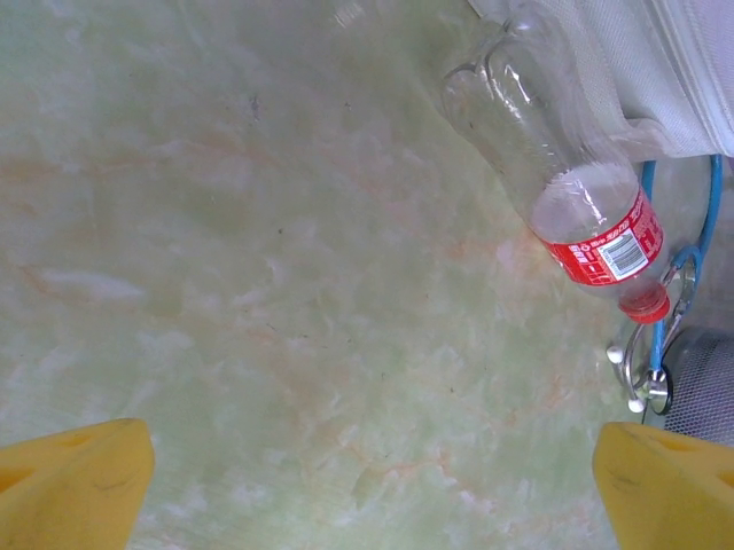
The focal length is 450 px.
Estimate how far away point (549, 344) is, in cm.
31.3
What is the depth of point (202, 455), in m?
0.174
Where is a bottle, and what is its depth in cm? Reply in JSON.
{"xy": [516, 102], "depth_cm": 20.7}
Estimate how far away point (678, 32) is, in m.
0.207
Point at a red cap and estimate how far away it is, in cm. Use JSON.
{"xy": [648, 308], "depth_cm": 31.3}
